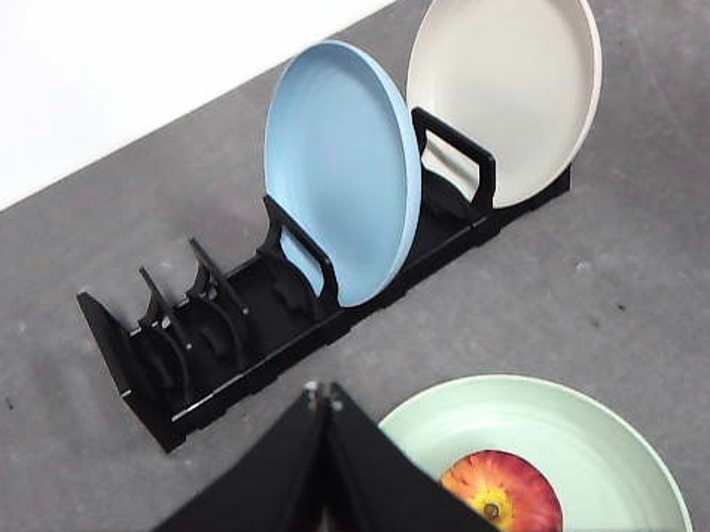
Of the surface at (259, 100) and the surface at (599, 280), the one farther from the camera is the surface at (259, 100).
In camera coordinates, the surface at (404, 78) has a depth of 29.9 inches.
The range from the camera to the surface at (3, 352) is 23.7 inches.
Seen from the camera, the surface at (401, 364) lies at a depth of 20.3 inches.
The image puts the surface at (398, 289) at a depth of 21.7 inches.
